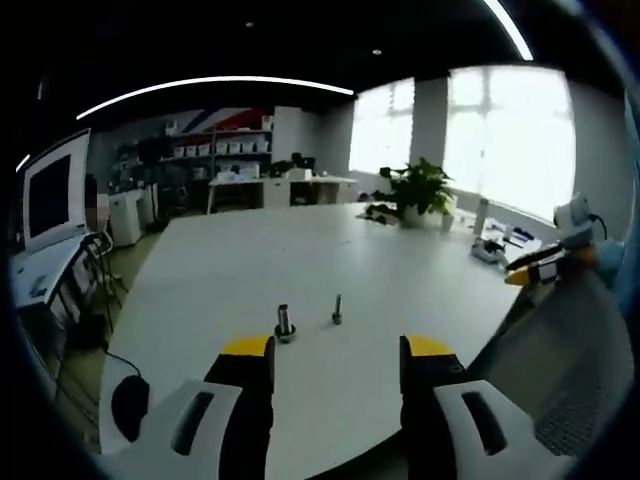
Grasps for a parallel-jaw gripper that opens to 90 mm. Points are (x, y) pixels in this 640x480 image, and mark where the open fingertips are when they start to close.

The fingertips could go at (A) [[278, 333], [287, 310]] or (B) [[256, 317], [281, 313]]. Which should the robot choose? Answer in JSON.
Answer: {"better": "A", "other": "finger_hits_object"}

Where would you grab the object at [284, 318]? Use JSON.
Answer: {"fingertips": [[270, 324], [296, 317]]}

